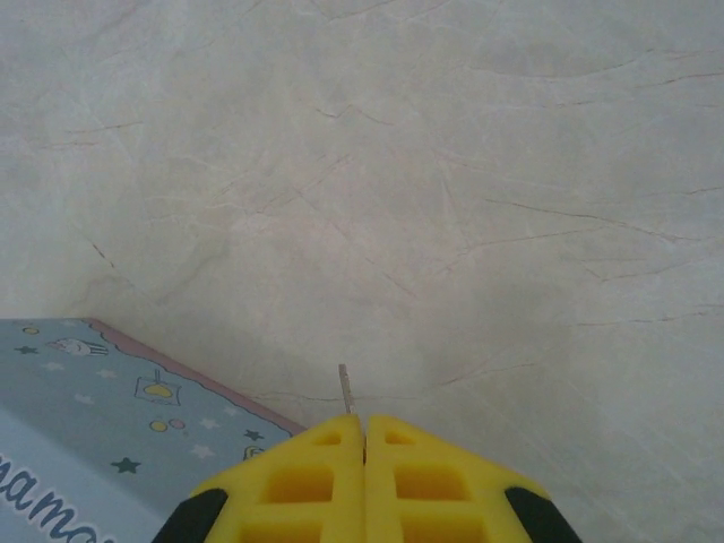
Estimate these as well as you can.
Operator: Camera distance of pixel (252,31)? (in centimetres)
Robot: Approximately 18.4 cm.
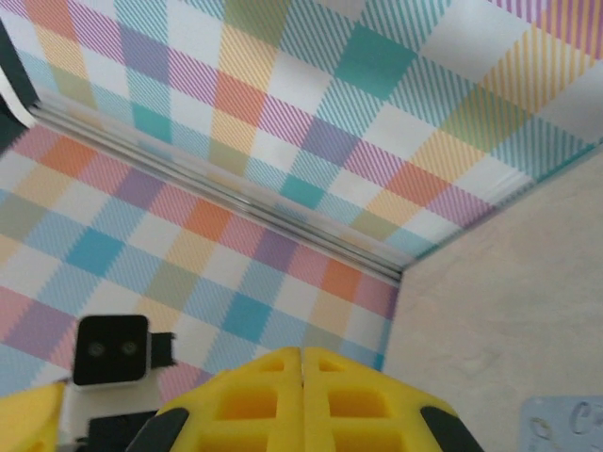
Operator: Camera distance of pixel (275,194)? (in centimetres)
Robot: Approximately 85.2 cm.
